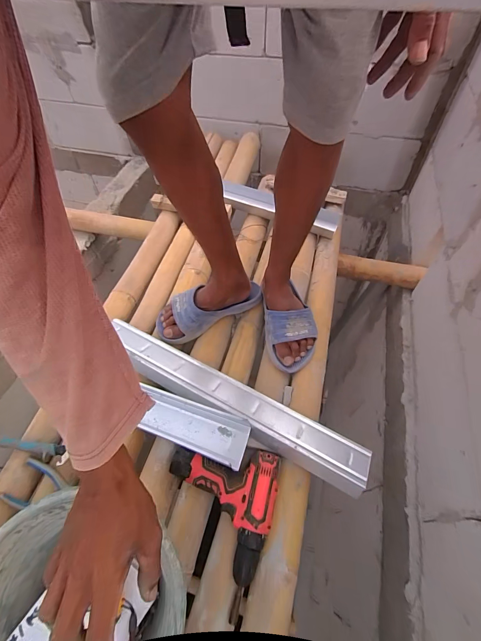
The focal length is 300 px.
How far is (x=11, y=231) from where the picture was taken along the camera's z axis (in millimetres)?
207

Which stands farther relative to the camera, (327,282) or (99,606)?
(327,282)

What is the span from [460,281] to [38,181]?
28.97 inches

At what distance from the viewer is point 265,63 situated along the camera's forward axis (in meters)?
1.050

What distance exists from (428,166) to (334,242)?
0.480m

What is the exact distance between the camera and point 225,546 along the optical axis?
1.657ft

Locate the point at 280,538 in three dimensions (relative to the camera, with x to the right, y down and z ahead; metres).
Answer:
(0.065, 0.352, 0.490)

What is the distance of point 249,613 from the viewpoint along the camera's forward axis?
1.471 ft

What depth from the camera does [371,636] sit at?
63.4cm

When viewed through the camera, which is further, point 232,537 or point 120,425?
point 232,537

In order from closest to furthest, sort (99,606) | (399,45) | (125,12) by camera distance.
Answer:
(99,606) → (125,12) → (399,45)

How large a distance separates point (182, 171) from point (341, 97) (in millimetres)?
230

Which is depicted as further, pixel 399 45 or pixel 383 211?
pixel 383 211

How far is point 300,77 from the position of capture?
0.357m

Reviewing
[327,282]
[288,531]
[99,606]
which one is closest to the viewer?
[99,606]

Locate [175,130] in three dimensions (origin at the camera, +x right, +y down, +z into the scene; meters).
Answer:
(-0.090, -0.261, 0.417)

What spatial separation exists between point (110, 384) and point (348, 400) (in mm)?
1098

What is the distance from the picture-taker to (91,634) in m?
0.257

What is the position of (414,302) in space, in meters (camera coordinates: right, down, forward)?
(0.488, -0.050, 0.846)

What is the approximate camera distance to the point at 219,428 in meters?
0.550

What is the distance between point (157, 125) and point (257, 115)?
927 mm

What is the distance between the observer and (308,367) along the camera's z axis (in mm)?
656

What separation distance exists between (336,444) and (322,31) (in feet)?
1.868
